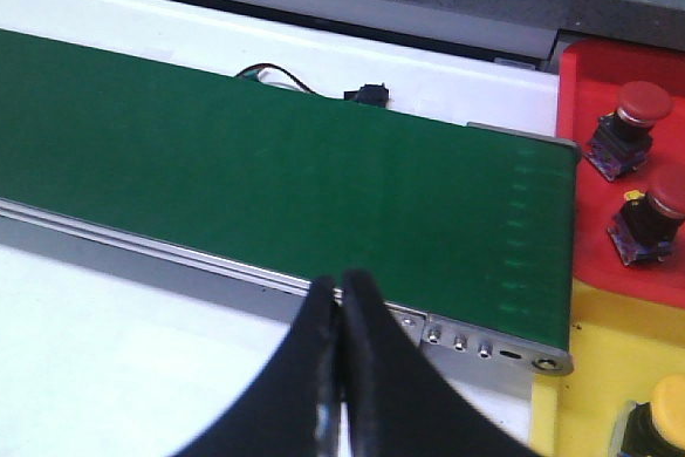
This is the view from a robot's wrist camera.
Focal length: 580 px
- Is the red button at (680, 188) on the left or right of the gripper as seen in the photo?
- right
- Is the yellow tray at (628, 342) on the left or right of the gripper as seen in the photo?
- right
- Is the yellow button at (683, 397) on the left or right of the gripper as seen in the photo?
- right
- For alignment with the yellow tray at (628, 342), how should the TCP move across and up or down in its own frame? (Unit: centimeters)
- right 18.7cm, then down 17.2cm
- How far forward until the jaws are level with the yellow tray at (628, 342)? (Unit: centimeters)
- 21.7cm
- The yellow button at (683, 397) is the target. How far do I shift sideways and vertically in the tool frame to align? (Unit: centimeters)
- right 16.7cm, then down 13.7cm
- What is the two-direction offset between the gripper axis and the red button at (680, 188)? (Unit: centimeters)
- right 21.1cm, then down 7.2cm
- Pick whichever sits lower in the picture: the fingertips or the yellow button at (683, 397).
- the yellow button at (683, 397)
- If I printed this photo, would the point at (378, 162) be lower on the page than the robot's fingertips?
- no
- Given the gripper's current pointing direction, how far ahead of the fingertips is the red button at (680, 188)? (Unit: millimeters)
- 239mm
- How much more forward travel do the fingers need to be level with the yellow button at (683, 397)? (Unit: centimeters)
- 13.0cm
